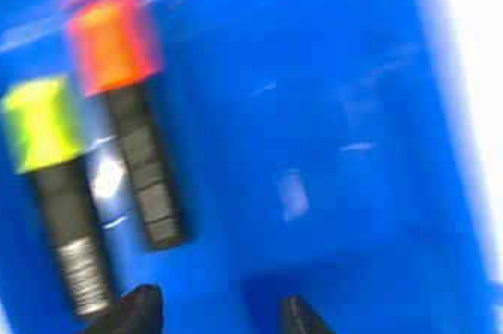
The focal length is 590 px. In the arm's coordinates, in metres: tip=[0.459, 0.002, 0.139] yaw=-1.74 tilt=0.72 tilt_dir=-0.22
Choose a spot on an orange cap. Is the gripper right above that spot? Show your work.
Orange cap: at (109, 30)
Spot straight below the gripper: (216, 231)
Error right in the picture ≈ -0.044 m
Error up in the picture ≈ 0.086 m
Picture right, in the arm's axes = (cos(yaw), sin(yaw)) = (cos(-1.74), sin(-1.74)) = (-0.168, -0.986)
Picture up, in the arm's axes = (-sin(yaw), cos(yaw)) = (0.986, -0.168)
Move = error right * picture right + error up * picture up = -0.044 * (-0.168, -0.986) + 0.086 * (0.986, -0.168) = (0.092, 0.029) m
New position = tip + move = (0.459, 0.002) + (0.092, 0.029) = (0.551, 0.031) m
Length of the move = sqrt(0.092^2 + 0.029^2) = 0.096 m
Lined up (within 0.02 m)? 0.096 >= 0.02, so no
